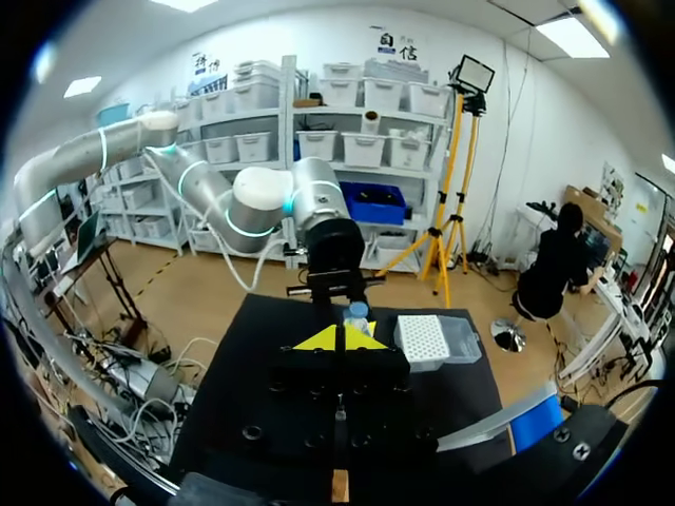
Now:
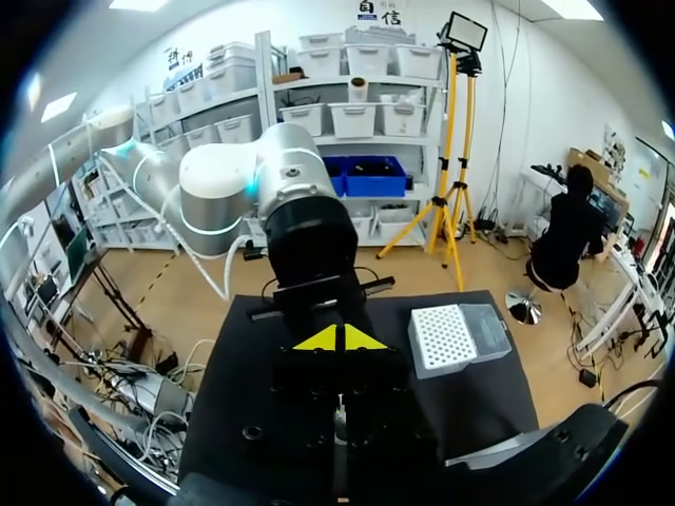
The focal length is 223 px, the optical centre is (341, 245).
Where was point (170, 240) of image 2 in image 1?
[175, 240]
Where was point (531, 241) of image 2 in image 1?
[520, 274]
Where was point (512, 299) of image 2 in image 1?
[497, 328]
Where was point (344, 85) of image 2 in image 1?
[358, 116]
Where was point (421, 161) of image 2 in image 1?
[421, 193]
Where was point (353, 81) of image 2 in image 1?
[367, 114]
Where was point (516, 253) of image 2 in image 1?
[505, 285]
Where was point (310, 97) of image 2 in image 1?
[326, 124]
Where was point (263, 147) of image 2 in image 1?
[298, 175]
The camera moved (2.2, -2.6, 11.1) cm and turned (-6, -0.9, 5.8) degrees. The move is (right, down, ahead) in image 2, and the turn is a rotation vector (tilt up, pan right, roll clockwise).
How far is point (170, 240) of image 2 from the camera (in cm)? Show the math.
In image 1: (175, 240)
Lens distortion: too large to triangulate
Estimated depth ~ 200.8 cm
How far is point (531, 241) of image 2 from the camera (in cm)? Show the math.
In image 1: (520, 274)
Lens distortion: too large to triangulate
Estimated depth ~ 190.0 cm
